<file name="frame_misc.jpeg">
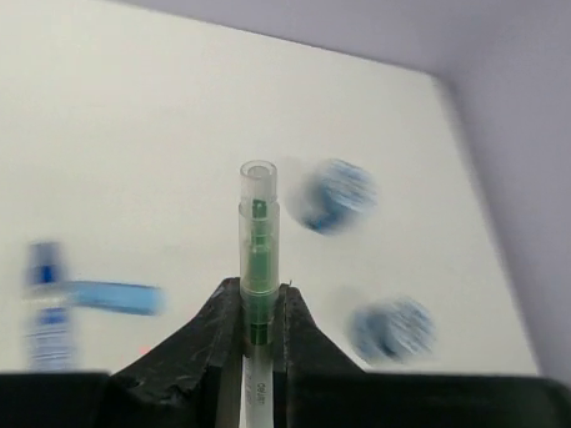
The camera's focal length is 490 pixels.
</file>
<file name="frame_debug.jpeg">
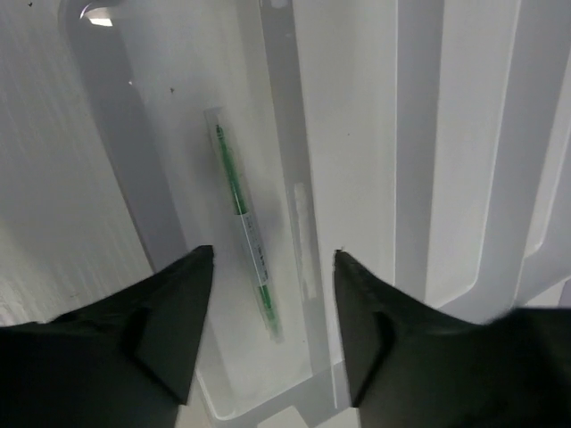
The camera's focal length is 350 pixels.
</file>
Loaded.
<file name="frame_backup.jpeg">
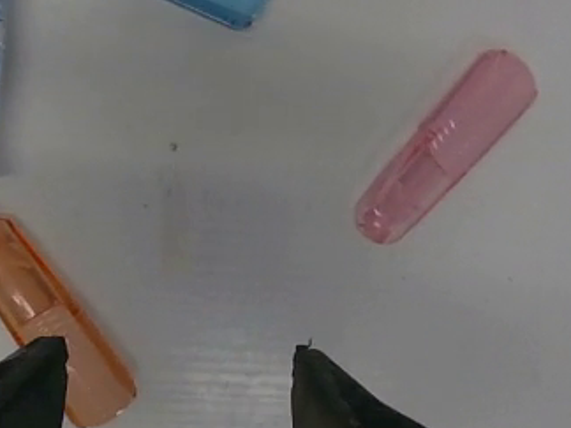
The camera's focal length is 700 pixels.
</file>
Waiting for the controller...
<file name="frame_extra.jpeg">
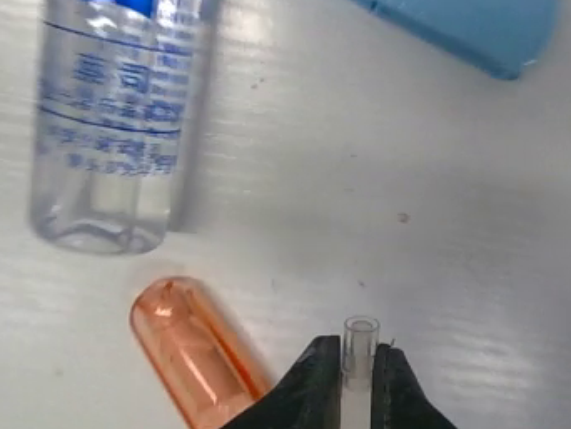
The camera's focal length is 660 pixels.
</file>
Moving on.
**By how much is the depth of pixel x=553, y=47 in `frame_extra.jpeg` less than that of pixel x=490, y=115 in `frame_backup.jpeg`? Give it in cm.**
10.5 centimetres

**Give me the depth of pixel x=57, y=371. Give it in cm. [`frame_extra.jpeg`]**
20.0 centimetres

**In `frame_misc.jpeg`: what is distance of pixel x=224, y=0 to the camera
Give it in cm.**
63.5 centimetres

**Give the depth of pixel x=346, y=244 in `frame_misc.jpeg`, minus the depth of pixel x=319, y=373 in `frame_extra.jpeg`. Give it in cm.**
51.9 centimetres

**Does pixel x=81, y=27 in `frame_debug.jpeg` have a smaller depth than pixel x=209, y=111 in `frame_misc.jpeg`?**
yes

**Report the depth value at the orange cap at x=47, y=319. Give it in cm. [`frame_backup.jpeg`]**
22.6 centimetres

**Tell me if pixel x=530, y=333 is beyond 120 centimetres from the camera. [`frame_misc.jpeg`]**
no

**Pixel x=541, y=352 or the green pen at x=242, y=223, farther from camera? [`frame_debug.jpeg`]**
the green pen at x=242, y=223

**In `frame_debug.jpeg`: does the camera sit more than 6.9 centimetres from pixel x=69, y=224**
yes

